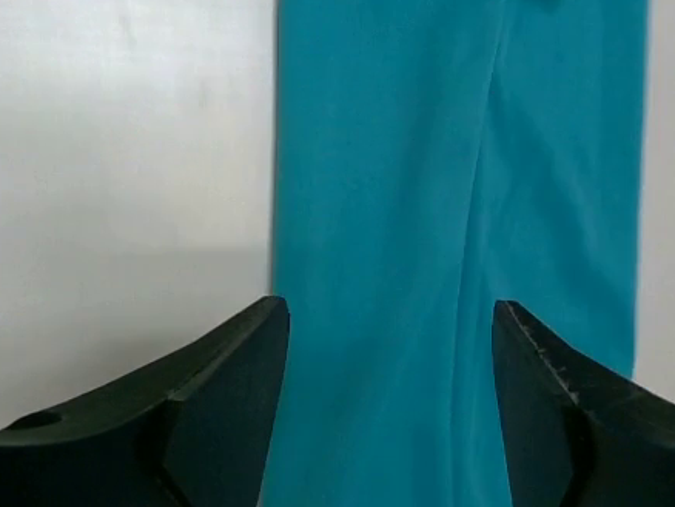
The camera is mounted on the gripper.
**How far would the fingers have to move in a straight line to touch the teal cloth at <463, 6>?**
18.4 cm

